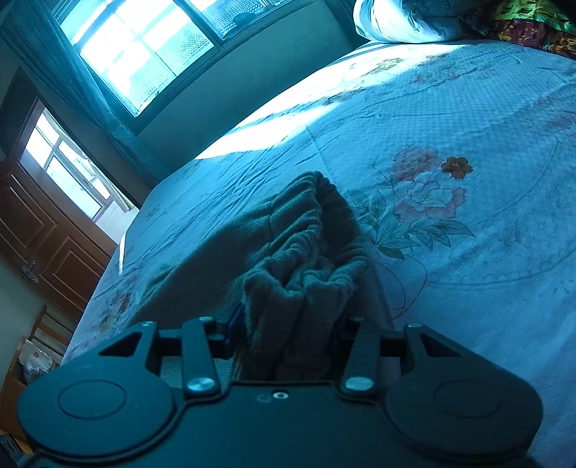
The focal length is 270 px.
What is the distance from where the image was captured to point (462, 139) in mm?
209

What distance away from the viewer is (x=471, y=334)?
118mm

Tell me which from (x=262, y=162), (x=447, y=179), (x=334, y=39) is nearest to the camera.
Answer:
(x=447, y=179)

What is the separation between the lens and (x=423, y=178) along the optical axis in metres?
0.215

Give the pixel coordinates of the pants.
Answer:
(298,259)

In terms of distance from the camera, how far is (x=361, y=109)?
1.284ft

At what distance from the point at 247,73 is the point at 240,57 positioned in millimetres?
114

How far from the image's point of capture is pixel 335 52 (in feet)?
4.056

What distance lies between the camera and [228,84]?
4.374ft

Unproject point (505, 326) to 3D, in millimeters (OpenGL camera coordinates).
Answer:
(122, -44, -104)

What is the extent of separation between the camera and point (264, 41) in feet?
3.939

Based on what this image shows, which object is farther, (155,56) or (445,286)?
(155,56)

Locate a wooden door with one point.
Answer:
(46, 230)

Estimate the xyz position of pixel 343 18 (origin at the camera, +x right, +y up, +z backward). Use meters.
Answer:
(0.334, 1.247, -1.053)

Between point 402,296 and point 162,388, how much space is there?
0.157m

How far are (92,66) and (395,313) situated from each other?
7.385 ft

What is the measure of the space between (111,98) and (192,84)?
2.044ft

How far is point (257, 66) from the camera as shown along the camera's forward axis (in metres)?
1.281

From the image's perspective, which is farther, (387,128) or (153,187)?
(153,187)
